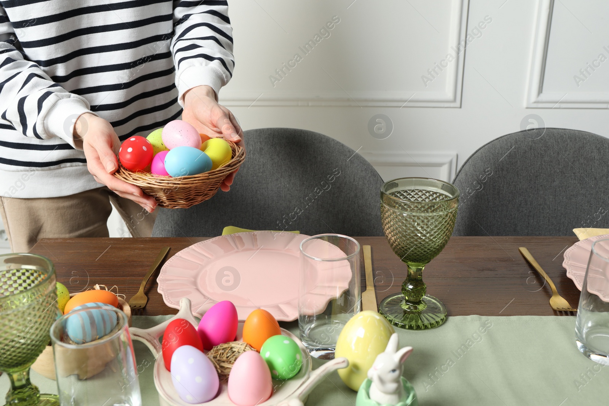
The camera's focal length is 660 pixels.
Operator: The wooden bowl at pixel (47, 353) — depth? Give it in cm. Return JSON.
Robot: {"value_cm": 67.4}
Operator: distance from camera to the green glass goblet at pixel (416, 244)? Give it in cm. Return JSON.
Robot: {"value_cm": 77.9}
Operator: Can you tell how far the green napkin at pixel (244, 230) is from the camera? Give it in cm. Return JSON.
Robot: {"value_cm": 104.2}
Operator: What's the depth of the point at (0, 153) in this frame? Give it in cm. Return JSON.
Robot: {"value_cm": 118.3}
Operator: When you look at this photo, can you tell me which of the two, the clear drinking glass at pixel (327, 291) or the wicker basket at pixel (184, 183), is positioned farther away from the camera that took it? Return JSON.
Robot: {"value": "wicker basket"}
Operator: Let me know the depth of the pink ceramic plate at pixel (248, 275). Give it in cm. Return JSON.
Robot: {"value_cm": 89.4}
